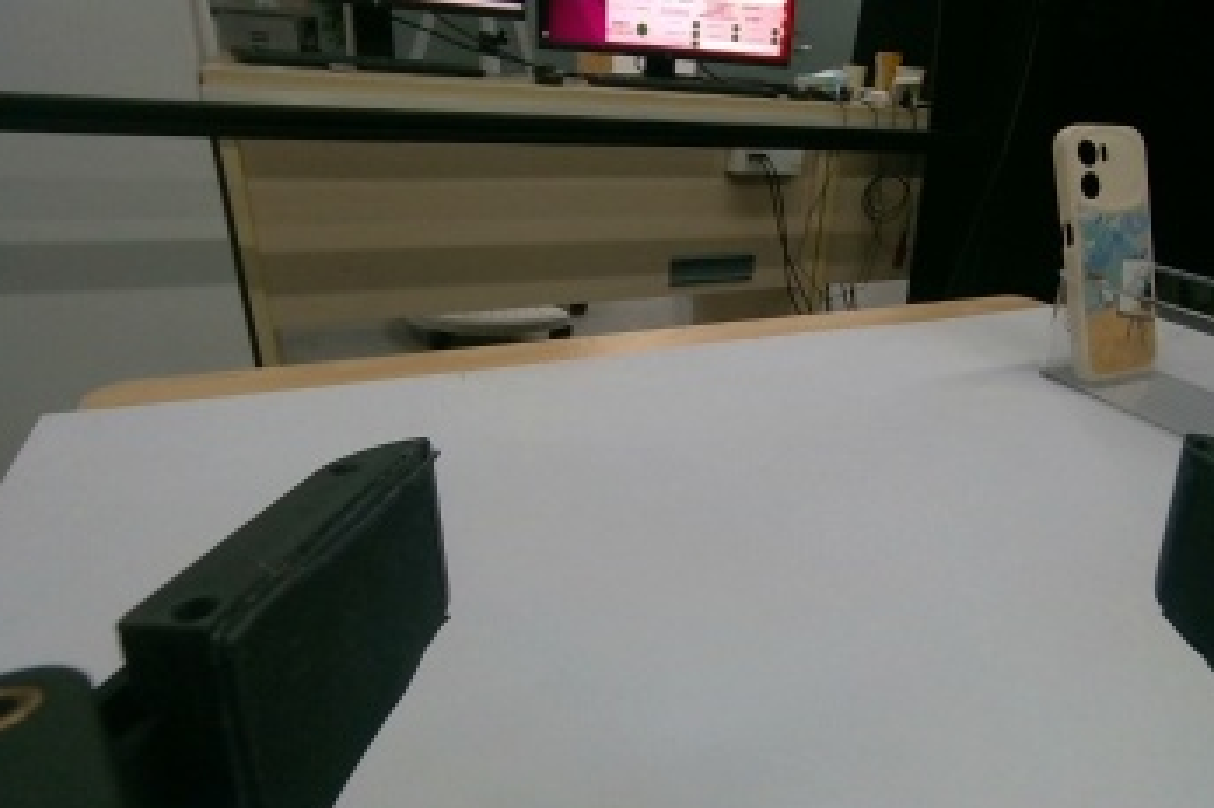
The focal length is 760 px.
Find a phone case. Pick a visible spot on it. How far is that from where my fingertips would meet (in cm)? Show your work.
Where the fingertips would meet: at (784, 469), depth ≈ 11.4 cm
Phone case: at (1100, 173), depth ≈ 49.8 cm
Ahead = object depth − fingertip depth = 49.8 − 11.4 = 38.4 cm
Right of the fingertips ≈ 24.1 cm
Down from the fingertips ≈ -17.0 cm
Distance = √(ahead² + right² + down²) = √(38.4² + 24.1² + (-17.0)²) = 48.4 cm
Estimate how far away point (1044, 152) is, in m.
1.399
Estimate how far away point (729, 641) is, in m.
0.261
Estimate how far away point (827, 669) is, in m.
0.251
